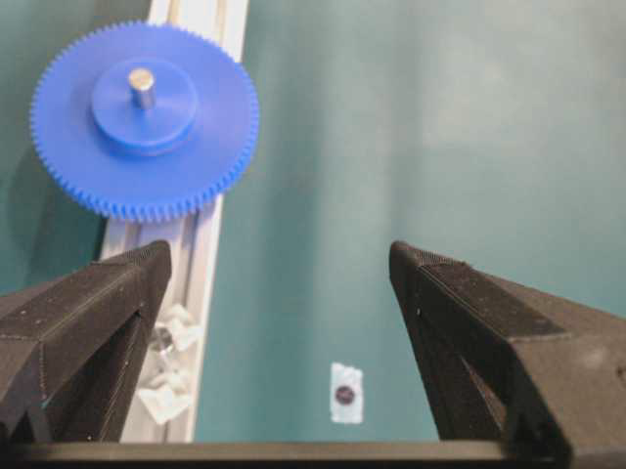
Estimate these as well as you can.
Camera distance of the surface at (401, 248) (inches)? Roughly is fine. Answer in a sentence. From where the picture was taken, the surface at (401, 248) is about 6in away.
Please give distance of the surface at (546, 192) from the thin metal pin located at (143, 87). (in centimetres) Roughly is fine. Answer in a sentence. From the surface at (546, 192) to the thin metal pin located at (143, 87) it is 27cm.
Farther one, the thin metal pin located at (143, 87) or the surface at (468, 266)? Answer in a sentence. In terms of distance to the camera, between the thin metal pin located at (143, 87) and the surface at (468, 266) the larger belongs to the thin metal pin located at (143, 87).
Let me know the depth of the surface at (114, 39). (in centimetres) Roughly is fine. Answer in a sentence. From the viewpoint of this photo, the surface at (114, 39) is 34cm away.
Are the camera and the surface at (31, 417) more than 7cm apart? Yes
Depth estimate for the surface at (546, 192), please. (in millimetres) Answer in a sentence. Looking through the camera, the surface at (546, 192) is about 416mm away.
